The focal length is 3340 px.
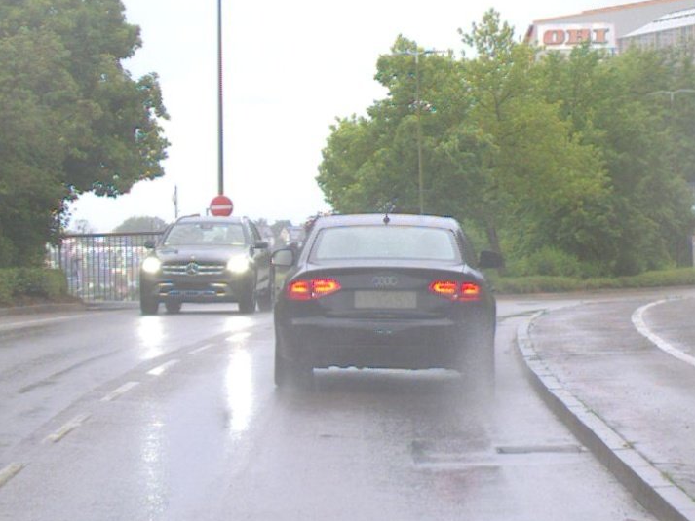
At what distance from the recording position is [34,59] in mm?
54693

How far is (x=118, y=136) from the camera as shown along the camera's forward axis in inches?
2451

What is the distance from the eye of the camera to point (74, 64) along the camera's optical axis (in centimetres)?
5610

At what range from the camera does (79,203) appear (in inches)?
2549

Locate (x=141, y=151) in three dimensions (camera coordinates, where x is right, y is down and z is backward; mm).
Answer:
(-3879, -2043, -62856)

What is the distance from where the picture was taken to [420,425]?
25.5m

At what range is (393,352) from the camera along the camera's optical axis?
25332mm

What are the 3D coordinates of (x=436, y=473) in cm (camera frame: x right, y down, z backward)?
(67, 161, -2538)

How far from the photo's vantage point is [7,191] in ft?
179

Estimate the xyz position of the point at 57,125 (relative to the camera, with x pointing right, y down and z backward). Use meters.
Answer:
(-4.75, -2.21, -54.59)

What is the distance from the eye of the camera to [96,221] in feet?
210

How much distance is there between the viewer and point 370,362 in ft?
83.4
